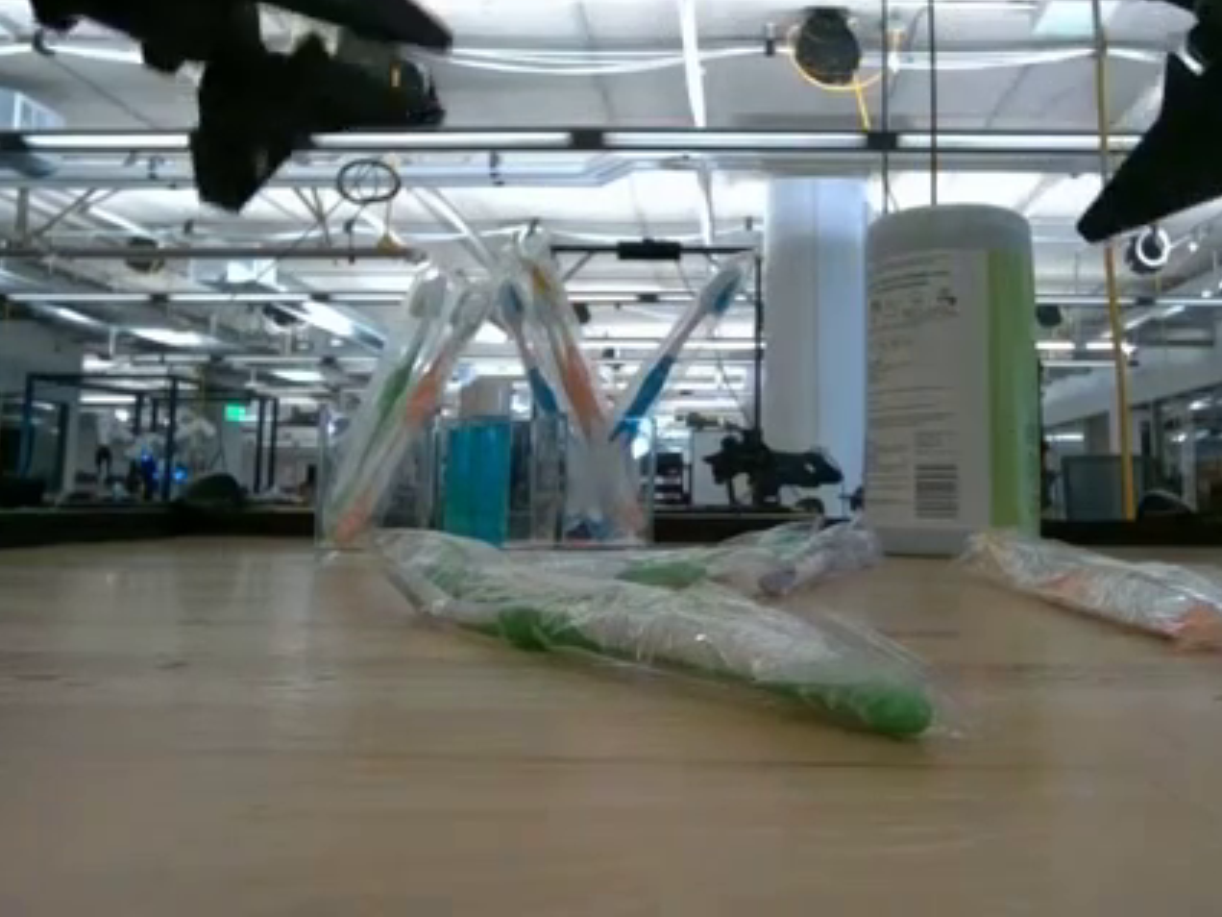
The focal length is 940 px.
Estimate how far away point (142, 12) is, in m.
0.338
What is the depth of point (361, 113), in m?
0.369
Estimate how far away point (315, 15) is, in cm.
33.2
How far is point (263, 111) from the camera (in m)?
0.363
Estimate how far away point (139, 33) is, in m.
0.345
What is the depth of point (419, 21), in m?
0.346
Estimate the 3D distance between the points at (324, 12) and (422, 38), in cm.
3.3
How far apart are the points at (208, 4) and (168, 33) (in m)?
0.018
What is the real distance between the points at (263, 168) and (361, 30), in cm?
11.7
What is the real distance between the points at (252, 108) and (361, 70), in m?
0.046
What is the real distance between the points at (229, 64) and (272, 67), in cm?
1.7
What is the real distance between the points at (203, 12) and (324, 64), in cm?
4.7
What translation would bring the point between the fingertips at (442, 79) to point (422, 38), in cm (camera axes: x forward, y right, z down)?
-2.1, -0.1, -0.8
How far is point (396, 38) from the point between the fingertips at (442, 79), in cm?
2.5
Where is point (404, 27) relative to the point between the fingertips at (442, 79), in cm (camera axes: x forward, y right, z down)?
-2.5, -0.6, -1.0
